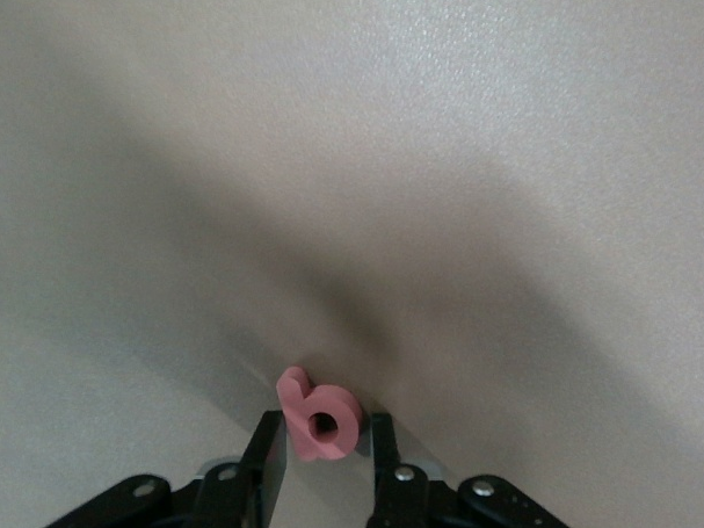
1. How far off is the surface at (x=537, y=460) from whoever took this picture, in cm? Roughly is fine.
15 centimetres
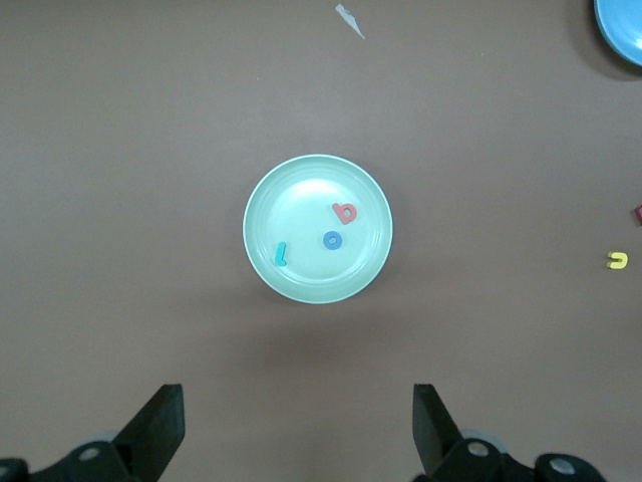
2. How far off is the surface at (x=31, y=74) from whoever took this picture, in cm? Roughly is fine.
50 centimetres
